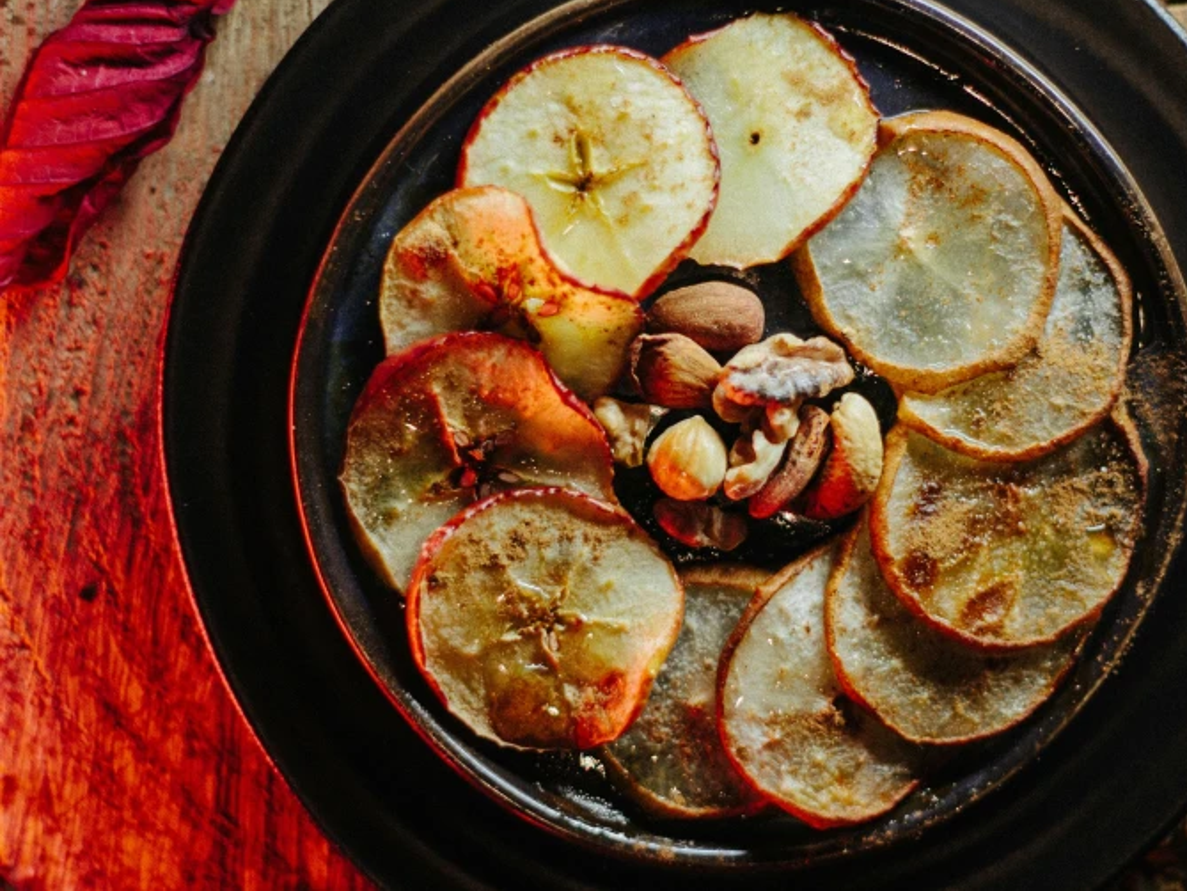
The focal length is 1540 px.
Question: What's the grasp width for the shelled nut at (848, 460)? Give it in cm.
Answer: Roughly 1.4 cm.

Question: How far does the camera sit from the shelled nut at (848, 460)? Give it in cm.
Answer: 37.7 cm or so.

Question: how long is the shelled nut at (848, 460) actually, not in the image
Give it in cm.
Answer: Probably 3.0 cm.

